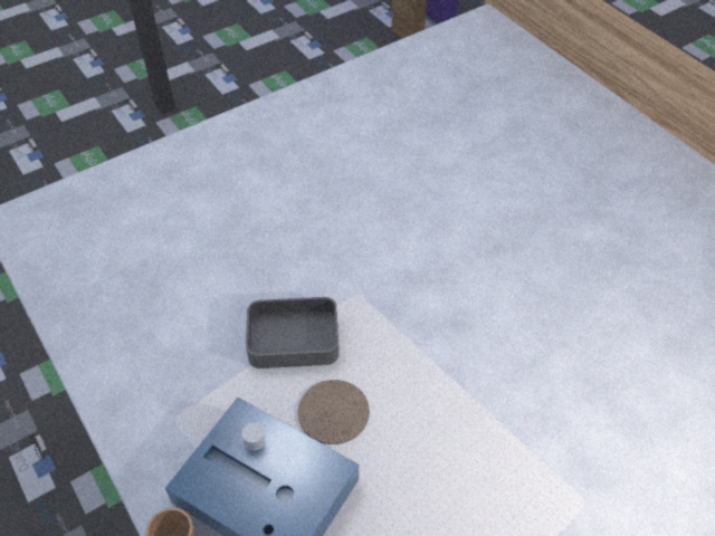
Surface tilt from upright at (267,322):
90 deg
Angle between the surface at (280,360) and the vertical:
1 deg
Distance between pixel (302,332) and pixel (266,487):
25.9 centimeters
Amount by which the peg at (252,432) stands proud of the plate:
2.2 centimeters
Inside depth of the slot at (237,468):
1.1 centimeters
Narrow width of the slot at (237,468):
2.0 centimeters
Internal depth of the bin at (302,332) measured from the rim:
3.0 centimeters
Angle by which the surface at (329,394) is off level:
0 deg
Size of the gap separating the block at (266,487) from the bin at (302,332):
7.4 centimeters
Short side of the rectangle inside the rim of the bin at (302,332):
9.1 centimeters
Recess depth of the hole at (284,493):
1.0 centimeters
